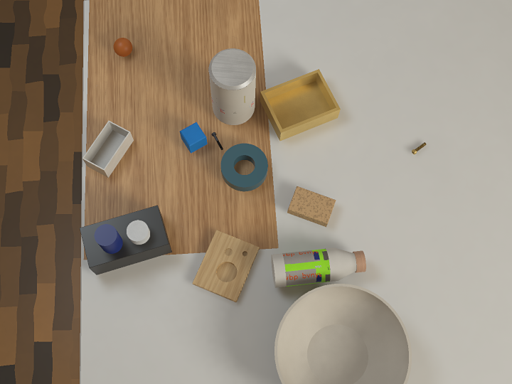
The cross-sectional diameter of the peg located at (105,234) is 30 mm.
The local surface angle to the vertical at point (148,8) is 90 degrees.
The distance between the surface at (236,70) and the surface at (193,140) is 130 mm.
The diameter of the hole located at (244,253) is 8 mm.
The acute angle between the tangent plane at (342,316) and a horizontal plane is 33 degrees.
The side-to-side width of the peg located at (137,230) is 30 mm.
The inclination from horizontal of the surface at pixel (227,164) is 0 degrees.
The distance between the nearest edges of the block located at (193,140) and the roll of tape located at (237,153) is 35 mm.
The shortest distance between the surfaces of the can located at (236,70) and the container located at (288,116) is 10 mm.
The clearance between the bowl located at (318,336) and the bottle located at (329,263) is 17 mm.
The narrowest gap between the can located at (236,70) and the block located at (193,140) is 34 mm.
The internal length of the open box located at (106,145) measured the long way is 67 mm.
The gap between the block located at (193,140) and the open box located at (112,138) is 73 mm.
